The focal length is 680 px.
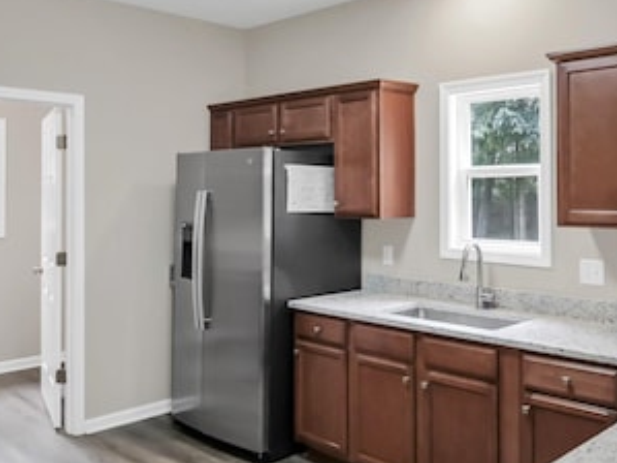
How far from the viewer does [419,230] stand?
402cm

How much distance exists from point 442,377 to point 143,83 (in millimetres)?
2871

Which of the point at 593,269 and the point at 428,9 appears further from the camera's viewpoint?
the point at 428,9

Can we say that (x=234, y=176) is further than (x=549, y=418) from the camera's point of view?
Yes

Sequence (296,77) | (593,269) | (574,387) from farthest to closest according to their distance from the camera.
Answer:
(296,77), (593,269), (574,387)

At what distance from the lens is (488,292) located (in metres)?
3.64

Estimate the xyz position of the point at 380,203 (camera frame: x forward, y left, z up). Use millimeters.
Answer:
(3873, -421, 163)

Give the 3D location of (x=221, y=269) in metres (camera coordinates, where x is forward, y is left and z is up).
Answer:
(4.15, 0.51, -0.22)

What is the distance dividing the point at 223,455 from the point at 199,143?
2175 mm

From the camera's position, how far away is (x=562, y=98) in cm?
296

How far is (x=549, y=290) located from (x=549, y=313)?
0.11m

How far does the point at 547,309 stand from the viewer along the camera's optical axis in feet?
11.1

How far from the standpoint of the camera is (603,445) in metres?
1.62

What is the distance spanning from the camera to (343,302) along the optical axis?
12.8 feet

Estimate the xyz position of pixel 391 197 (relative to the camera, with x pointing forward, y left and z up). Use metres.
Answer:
(3.92, -0.49, 0.20)

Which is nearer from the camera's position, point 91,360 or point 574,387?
point 574,387

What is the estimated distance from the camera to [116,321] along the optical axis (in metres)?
4.68

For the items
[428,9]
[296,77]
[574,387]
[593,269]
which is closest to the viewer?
[574,387]

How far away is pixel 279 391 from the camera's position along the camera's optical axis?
3.98 meters

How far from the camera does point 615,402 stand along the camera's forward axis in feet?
8.30

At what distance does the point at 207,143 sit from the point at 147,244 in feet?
2.85

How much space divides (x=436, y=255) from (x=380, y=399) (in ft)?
3.03

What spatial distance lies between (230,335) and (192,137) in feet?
5.27
